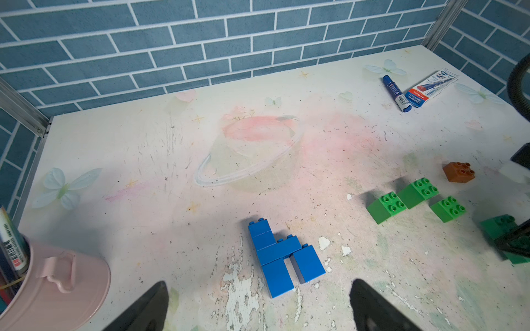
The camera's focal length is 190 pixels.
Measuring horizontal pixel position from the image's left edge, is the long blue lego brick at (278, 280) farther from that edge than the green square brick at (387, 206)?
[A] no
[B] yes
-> [A] no
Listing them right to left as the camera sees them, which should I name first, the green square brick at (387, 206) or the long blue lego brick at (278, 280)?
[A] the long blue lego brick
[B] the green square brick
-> [B] the green square brick
